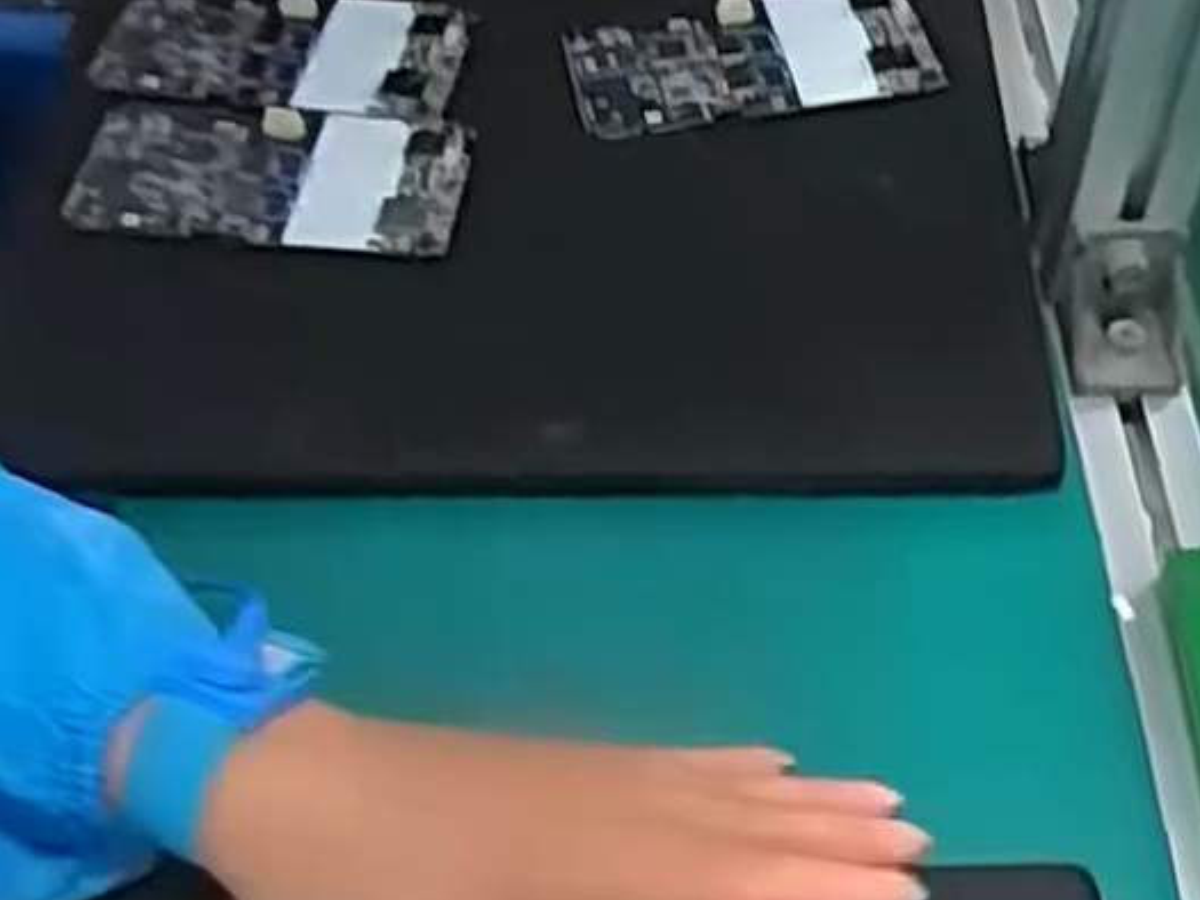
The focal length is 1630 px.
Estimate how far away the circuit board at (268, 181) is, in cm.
54.2
